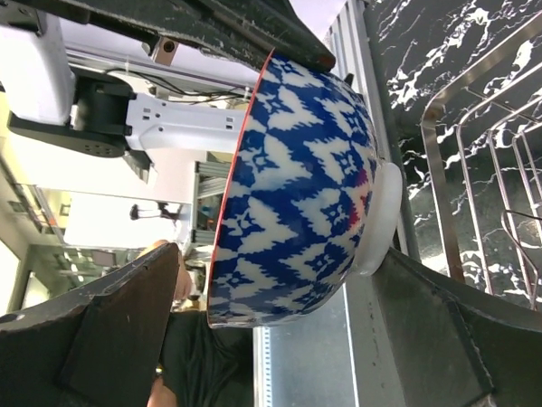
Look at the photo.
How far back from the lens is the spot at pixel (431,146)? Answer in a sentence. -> The camera is separated from the spot at pixel (431,146) by 281 millimeters.
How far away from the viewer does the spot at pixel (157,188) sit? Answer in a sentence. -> The z-distance from the camera to the spot at pixel (157,188) is 2412 millimeters.
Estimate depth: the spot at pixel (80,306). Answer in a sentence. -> The z-distance from the camera to the spot at pixel (80,306) is 81 millimeters.
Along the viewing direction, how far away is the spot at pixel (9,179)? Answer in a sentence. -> Looking through the camera, the spot at pixel (9,179) is about 4182 millimeters away.
